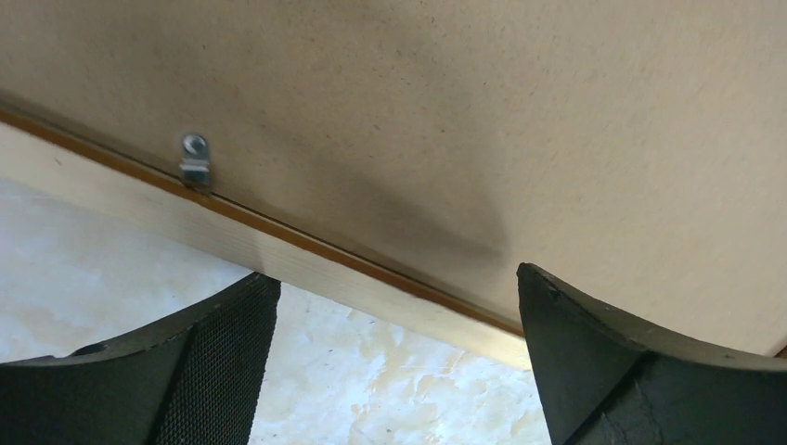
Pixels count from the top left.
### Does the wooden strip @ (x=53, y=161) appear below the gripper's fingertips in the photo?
no

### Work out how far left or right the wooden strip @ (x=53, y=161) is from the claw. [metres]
left 0.105

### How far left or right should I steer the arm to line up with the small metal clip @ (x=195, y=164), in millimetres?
left 67

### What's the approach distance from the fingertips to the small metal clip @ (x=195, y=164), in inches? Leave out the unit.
0.7

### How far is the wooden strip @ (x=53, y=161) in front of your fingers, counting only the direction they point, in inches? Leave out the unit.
0.4

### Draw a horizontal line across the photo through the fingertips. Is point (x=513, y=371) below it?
yes

